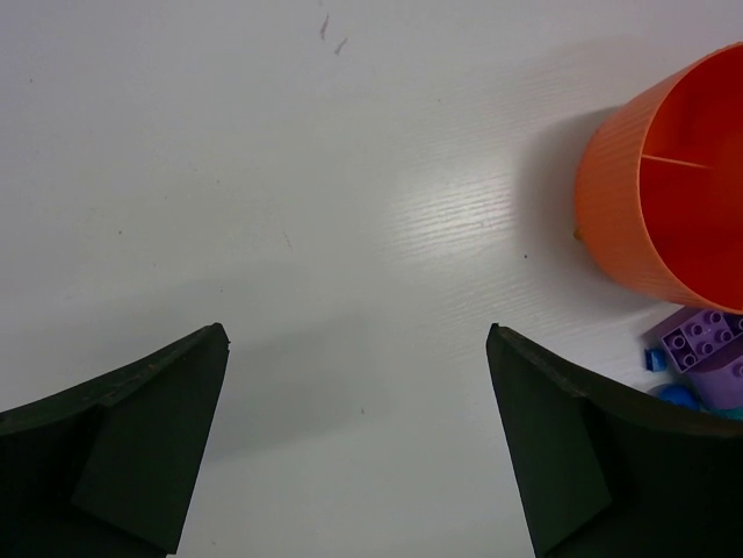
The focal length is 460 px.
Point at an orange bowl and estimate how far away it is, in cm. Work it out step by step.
Location: (658, 185)
Opposite edges: (659, 83), (659, 298)
Size in pixels = 298 - 83 = 215 px
Actual size ≈ 12.3 cm
Depth = focal length * actual size / size in pixels = 460 * 12.3 / 215 = 26.3 cm
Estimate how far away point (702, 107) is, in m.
0.289
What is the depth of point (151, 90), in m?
0.311
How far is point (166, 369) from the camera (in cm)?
10.8
